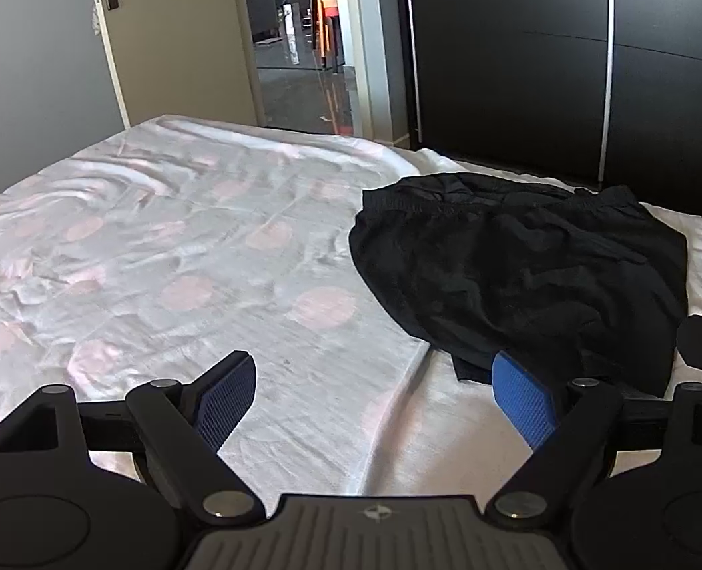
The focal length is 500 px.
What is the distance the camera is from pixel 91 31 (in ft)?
5.302

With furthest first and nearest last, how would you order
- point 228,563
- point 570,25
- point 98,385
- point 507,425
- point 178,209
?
point 570,25
point 178,209
point 98,385
point 507,425
point 228,563

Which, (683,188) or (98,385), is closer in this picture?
(98,385)

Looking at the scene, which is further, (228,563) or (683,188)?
(683,188)

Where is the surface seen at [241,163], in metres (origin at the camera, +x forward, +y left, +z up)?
(0.906, 0.209, 0.227)

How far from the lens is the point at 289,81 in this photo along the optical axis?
136.28 inches

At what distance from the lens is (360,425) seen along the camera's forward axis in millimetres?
411

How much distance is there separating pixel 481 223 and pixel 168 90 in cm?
177.8

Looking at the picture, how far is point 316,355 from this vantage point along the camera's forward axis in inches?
19.19

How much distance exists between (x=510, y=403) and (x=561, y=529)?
0.226 feet

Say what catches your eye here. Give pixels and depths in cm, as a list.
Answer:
- bed (120, 263): 67.0 cm

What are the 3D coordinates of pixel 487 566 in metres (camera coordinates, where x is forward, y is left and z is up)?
(0.051, -0.016, -0.034)

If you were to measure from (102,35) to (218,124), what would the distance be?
96.2cm

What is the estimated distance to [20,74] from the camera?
1480mm

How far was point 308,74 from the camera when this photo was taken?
3556mm

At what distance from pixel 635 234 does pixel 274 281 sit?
44.2cm

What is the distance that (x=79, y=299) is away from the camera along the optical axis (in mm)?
610

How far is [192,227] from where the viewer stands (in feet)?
2.380
